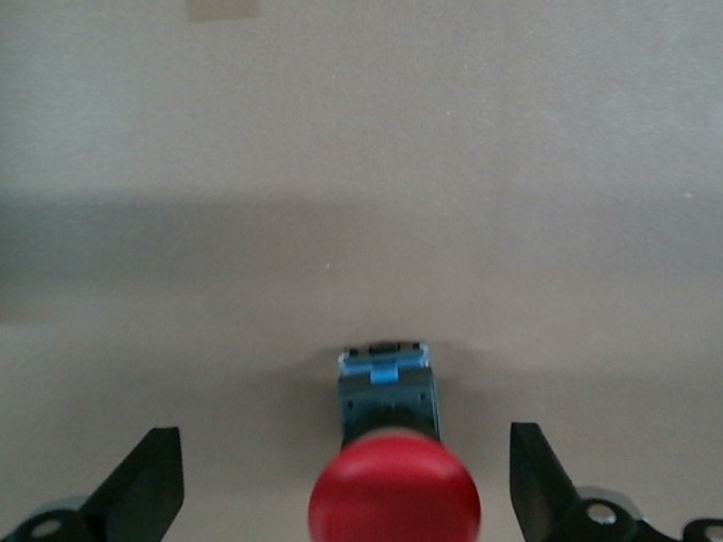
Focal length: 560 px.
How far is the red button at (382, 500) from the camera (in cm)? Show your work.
Physical size: about 3.8 cm
Endpoints: (311, 500), (477, 500)
Apparent size = 477 - 311 = 166 px
Depth = focal length * physical size / apparent size = 560 * 3.8 / 166 = 12.8 cm
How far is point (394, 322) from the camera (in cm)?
19.2
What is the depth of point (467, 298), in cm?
19.1
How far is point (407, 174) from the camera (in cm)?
18.6
